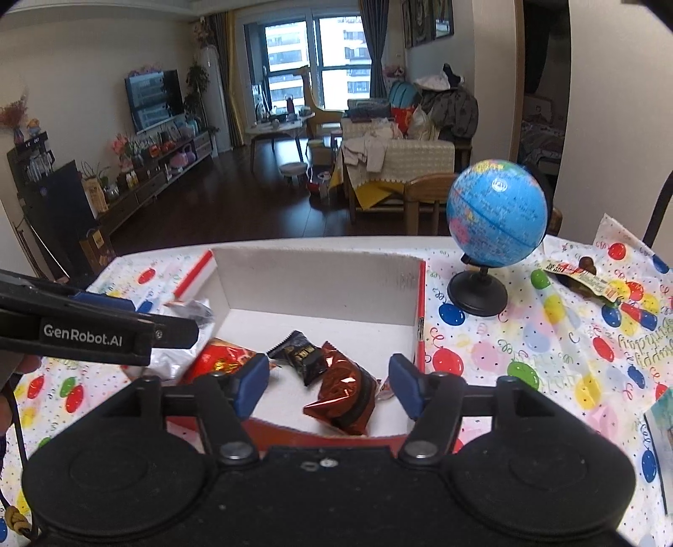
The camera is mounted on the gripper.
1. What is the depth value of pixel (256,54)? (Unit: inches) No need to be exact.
It's 146in away.
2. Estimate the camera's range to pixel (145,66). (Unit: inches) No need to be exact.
Pixel (145,66) sits about 99in away.
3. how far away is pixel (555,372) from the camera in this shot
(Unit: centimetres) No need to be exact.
Its depth is about 31cm.
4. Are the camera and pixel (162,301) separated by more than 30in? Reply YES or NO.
NO
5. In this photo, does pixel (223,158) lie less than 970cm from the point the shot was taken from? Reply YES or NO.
YES
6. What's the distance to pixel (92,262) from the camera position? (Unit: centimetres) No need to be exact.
The camera is 186cm from pixel (92,262).
